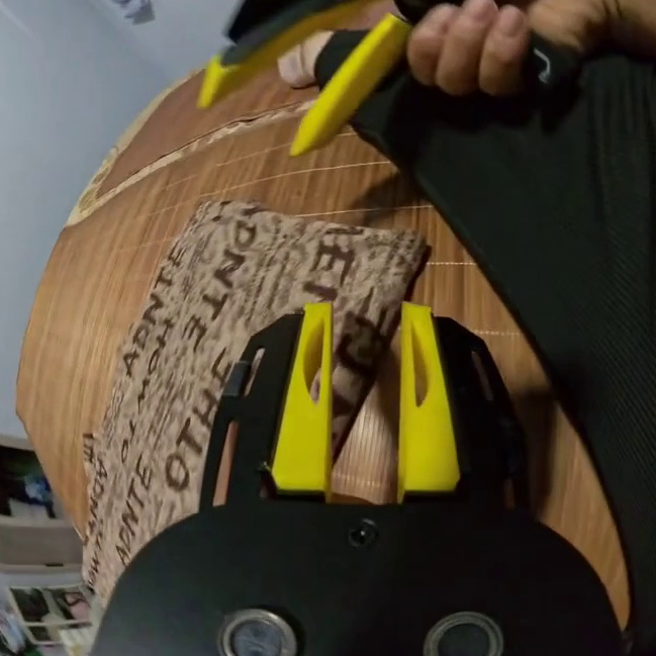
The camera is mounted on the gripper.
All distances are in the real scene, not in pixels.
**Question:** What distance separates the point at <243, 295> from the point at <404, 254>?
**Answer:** roughly 0.204 m

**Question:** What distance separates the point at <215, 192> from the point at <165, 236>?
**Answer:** roughly 0.133 m

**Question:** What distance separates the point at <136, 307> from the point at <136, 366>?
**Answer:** roughly 0.122 m

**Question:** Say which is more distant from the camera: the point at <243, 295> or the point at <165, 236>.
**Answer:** the point at <165, 236>

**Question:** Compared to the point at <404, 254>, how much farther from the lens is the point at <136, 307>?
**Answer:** roughly 0.186 m

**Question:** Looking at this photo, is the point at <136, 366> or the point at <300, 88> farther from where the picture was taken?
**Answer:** the point at <300, 88>

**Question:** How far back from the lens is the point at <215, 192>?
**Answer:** roughly 0.465 m

